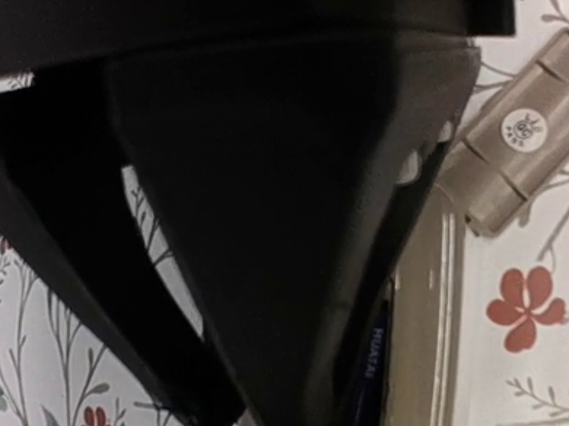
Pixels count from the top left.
[request] Quick one: depth of the surface at x=477, y=299 in cm? Roughly is fine. Reply in plain English.
[reply] 11 centimeters or so.
[request] Which object has the greater depth, the surface at x=105, y=391 or the surface at x=530, y=15? Reply in plain English.
[reply] The surface at x=105, y=391.
[request] the camera and the surface at x=469, y=345 less than 20 centimeters apart?
[reply] Yes
[request] distance from camera to the surface at x=457, y=412 in cm? Roughly is fine. Reply in plain English.
[reply] About 10 centimeters.
[request] Find out if the surface at x=536, y=221 is farther than 20 centimeters from the camera
[reply] No
[request] How far back from the lens is the surface at x=547, y=191 in cm? Roughly is fine. Reply in plain English.
[reply] Depth: 11 centimeters.
